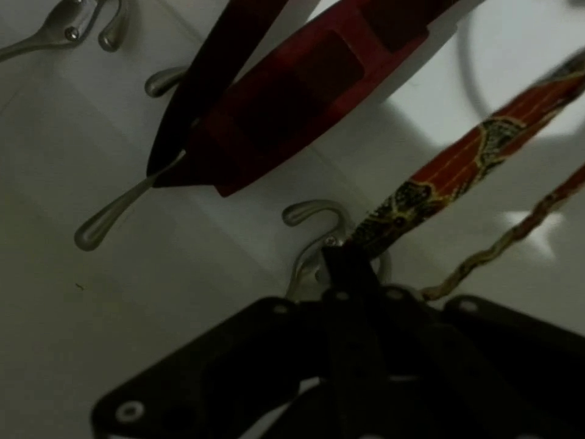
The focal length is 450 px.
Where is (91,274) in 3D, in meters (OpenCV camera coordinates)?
(-0.112, 0.030, 0.240)

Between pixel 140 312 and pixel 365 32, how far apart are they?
0.612 feet

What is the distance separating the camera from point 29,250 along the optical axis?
220 millimetres

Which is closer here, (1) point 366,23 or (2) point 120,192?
(1) point 366,23

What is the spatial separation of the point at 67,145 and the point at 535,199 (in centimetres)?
26.2

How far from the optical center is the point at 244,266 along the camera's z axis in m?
0.250

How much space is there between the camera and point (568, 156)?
0.257 meters

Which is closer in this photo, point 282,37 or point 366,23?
point 366,23

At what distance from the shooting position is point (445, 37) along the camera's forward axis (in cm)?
25.0

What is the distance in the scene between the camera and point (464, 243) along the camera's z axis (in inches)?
10.32

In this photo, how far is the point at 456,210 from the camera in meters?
0.260

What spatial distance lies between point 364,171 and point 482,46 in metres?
0.091

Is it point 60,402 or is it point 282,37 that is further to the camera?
point 282,37

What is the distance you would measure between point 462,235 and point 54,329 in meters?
0.220

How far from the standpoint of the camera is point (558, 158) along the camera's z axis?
257mm

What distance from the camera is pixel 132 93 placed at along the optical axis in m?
0.236

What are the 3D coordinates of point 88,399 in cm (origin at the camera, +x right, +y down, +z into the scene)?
(-8.9, 7.9, 18.9)

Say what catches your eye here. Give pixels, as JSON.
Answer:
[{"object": "hook", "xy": [331, 240]}]
